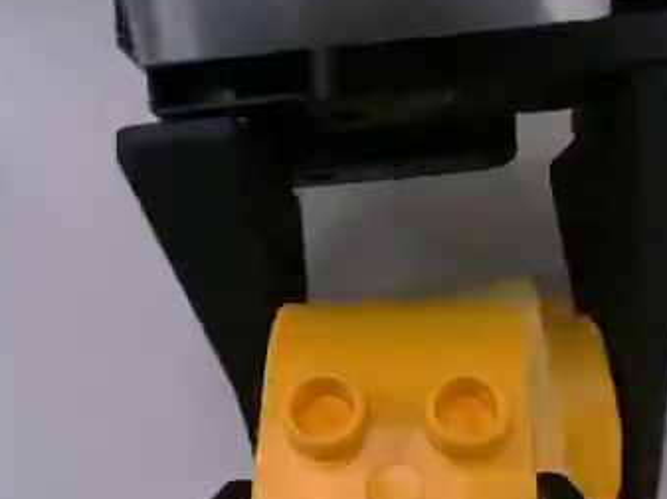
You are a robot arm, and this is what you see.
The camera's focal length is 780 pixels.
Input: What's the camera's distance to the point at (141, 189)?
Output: 0.124 meters
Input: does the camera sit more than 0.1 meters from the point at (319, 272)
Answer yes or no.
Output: yes
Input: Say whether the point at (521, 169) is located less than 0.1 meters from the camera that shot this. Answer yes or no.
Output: no
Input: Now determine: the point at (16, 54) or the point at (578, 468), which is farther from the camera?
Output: the point at (16, 54)
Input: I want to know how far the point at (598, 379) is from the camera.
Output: 0.130 meters
